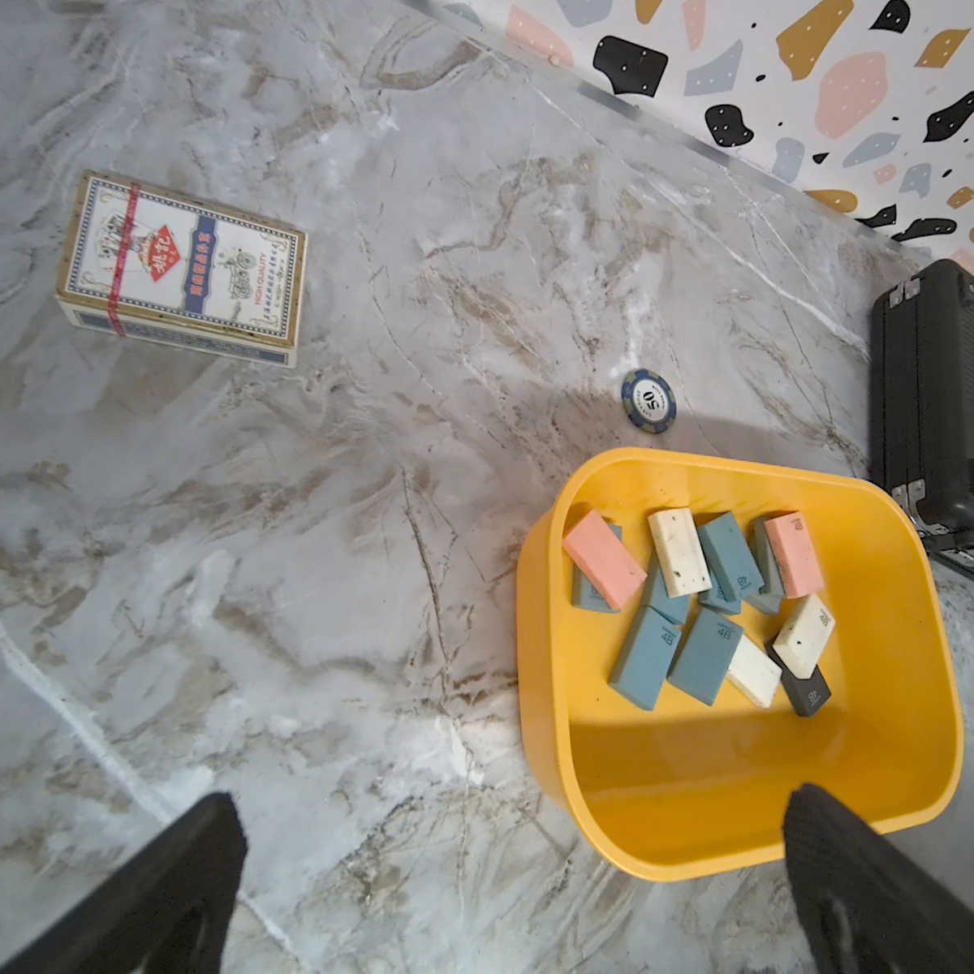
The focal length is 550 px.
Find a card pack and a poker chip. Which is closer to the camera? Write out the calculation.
Card pack: at (183, 270), depth ≈ 23.3 cm
Poker chip: at (647, 400), depth ≈ 34.1 cm
Compare the depths: 23.3 < 34.1
Closer: card pack
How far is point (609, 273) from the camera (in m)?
0.357
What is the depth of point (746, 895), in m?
0.291
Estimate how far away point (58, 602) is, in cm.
20.5
